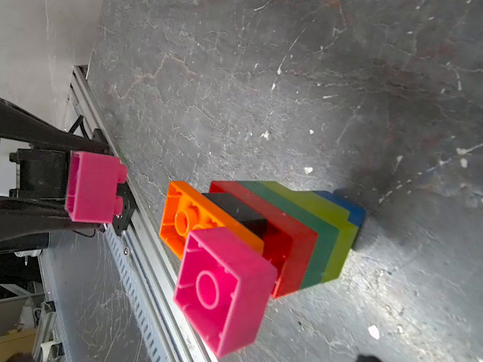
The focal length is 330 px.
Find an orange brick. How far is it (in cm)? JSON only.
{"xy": [191, 212], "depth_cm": 16.7}
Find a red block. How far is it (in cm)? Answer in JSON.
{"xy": [289, 238], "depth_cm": 16.0}
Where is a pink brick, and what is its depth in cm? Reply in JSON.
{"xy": [227, 277], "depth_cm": 12.5}
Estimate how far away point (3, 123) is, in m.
0.165
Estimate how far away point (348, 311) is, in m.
0.234
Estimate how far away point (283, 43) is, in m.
0.280
